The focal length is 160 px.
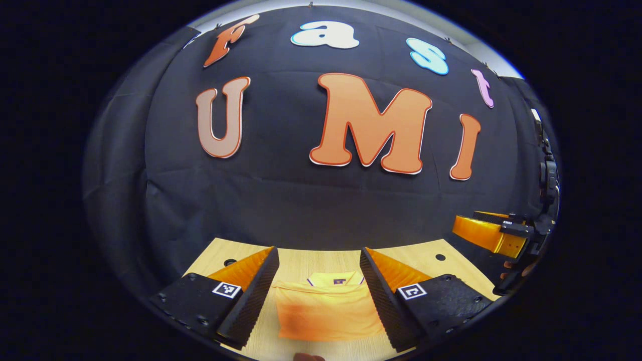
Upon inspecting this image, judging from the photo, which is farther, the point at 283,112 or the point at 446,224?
the point at 446,224

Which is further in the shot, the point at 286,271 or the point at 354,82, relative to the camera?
the point at 286,271

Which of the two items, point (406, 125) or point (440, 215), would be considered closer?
point (406, 125)

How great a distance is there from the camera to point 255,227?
1.931ft

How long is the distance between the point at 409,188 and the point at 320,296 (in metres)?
0.52

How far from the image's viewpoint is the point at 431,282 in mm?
61

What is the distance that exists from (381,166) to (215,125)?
23.69 inches

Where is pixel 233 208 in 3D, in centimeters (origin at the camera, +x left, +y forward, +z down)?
(33.8, 55.4, 11.3)

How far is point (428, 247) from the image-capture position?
0.61 metres

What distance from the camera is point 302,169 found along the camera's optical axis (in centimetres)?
50.4

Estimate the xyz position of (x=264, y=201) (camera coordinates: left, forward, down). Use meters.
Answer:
(0.200, 0.544, 0.073)

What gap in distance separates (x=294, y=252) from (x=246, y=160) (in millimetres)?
459

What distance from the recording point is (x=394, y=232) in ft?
2.00

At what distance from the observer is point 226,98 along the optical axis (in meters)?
0.41

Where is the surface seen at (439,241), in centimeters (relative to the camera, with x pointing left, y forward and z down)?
(-65.6, 65.1, 36.5)

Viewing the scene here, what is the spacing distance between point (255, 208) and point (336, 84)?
1.815 feet

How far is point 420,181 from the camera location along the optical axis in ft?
1.69

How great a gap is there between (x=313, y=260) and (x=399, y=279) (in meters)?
0.57

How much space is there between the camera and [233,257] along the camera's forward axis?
20.44 inches

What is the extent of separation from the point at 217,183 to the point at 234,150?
16.2cm

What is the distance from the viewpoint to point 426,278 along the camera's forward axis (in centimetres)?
7.2
